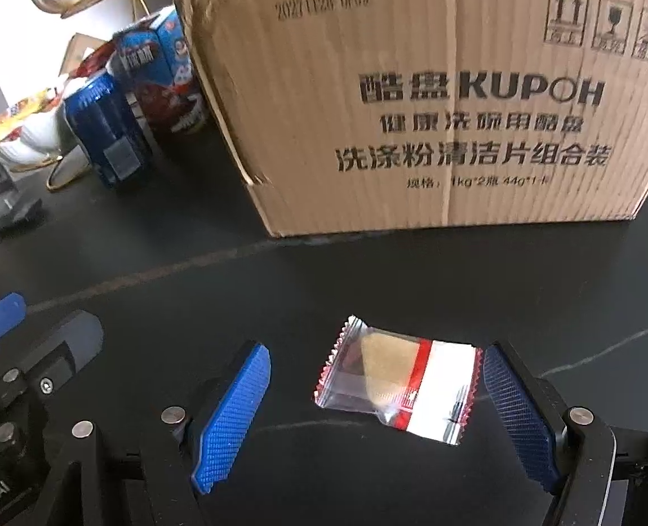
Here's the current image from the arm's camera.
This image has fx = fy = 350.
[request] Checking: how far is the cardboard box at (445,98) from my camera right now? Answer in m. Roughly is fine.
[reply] 0.12 metres.
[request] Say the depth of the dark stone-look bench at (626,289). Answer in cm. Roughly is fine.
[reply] 13 centimetres.
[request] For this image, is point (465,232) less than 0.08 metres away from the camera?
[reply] No.
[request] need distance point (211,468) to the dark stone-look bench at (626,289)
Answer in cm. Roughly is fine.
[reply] 20 centimetres.
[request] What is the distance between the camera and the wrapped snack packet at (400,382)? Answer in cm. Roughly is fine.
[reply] 13 centimetres.
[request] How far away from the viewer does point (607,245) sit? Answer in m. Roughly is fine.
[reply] 0.15 metres.
